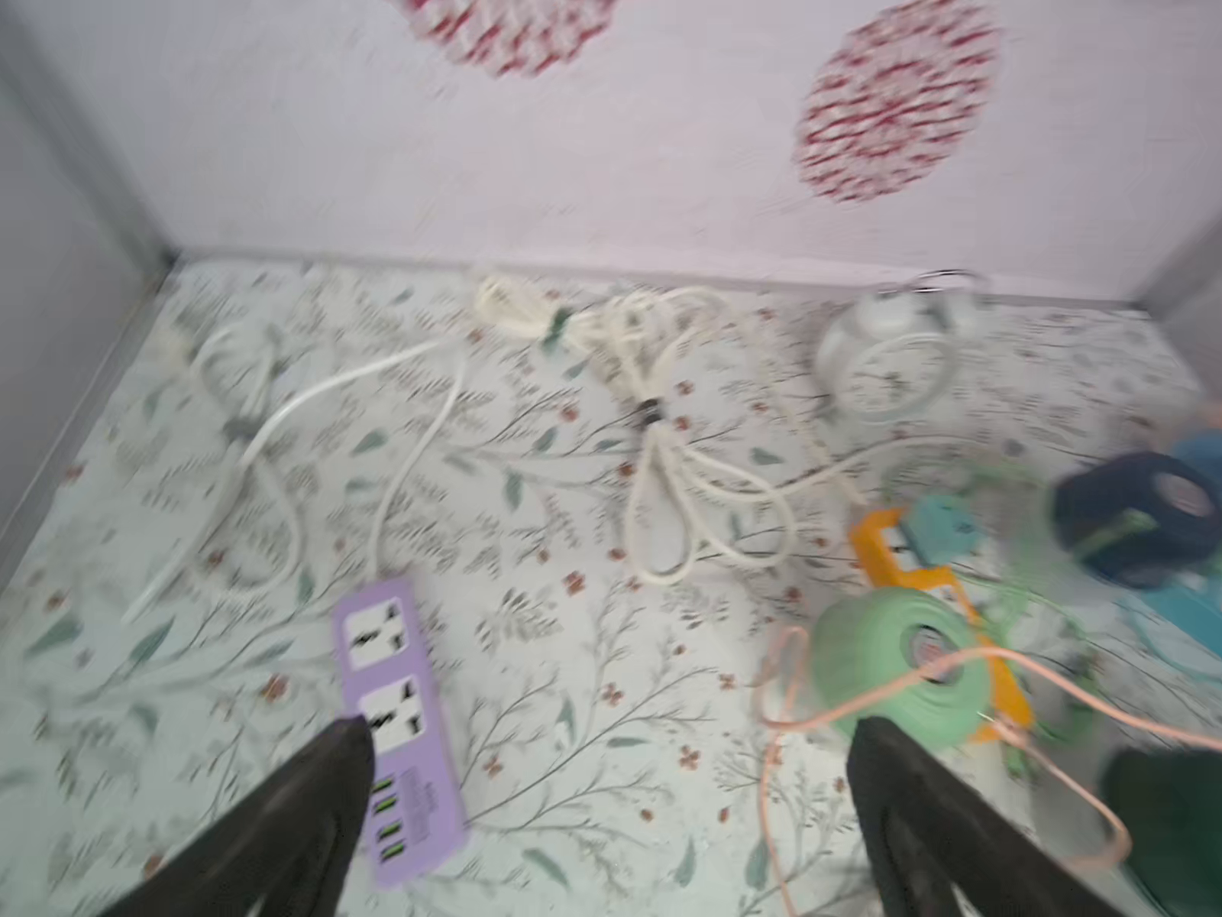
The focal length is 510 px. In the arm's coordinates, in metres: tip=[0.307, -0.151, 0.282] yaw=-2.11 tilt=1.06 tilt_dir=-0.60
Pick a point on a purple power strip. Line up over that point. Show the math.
Purple power strip: at (416, 813)
Where the gripper would land: (576, 797)
Offset right in the picture ≈ -0.089 m
Offset up in the picture ≈ -0.008 m
Picture right, in the arm's axes = (cos(yaw), sin(yaw)) = (cos(-2.11), sin(-2.11)) = (-0.513, -0.858)
Picture up, in the arm's axes = (-sin(yaw), cos(yaw)) = (0.858, -0.513)
Move = offset right × picture right + offset up × picture up = -0.089 × (-0.513, -0.858) + (-0.008) × (0.858, -0.513) = (0.039, 0.080) m
Target = tip + move = (0.307, -0.151) + (0.039, 0.080) = (0.346, -0.071) m
Distance to move = √(0.039² + 0.080²) = 0.089 m
Lined up already (within 0.02 m)? 0.089 ≥ 0.02, so no
